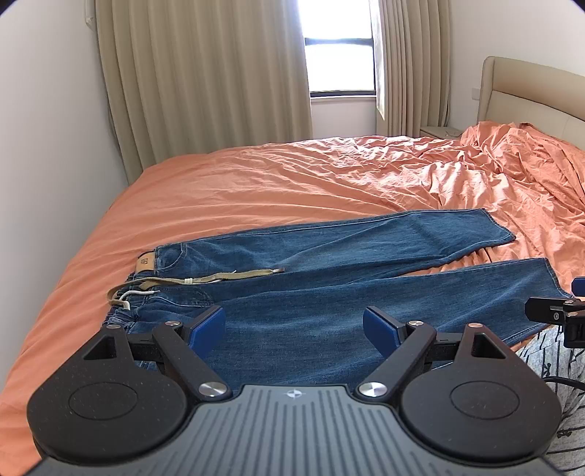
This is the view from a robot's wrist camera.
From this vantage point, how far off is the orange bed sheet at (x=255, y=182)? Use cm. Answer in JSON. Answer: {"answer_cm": 85.1}
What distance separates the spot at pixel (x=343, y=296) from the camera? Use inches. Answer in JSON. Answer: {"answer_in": 17.1}
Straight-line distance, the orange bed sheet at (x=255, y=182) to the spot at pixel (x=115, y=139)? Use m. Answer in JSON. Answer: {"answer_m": 1.371}
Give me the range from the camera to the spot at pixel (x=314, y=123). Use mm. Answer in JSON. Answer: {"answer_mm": 1748}
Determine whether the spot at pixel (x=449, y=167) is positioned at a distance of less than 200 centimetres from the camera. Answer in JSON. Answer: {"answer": true}
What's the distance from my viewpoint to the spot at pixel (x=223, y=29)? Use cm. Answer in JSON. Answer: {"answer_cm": 120.0}
